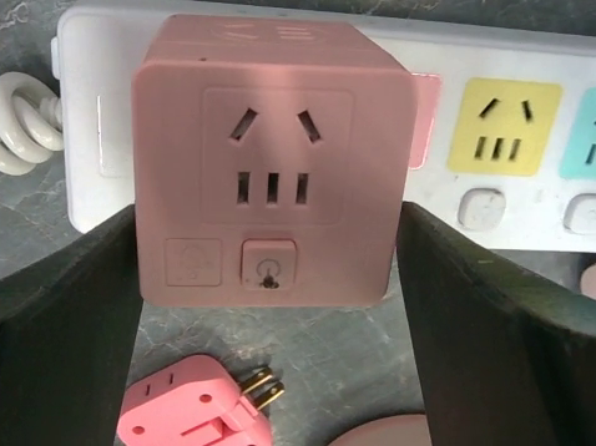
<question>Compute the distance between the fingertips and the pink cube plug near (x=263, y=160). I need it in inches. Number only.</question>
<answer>1.5</answer>
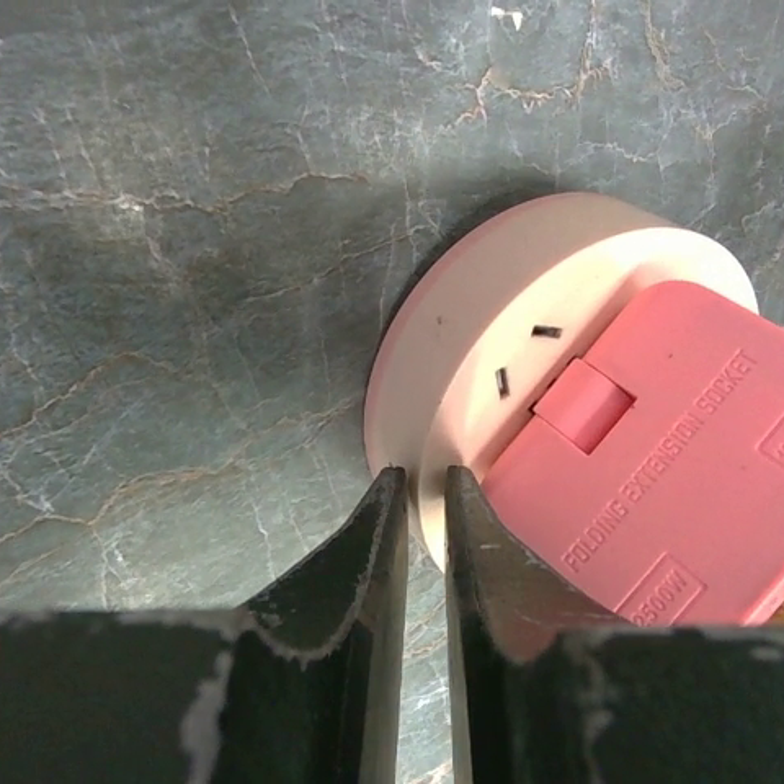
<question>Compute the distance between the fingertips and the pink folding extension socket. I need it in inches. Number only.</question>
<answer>2.1</answer>
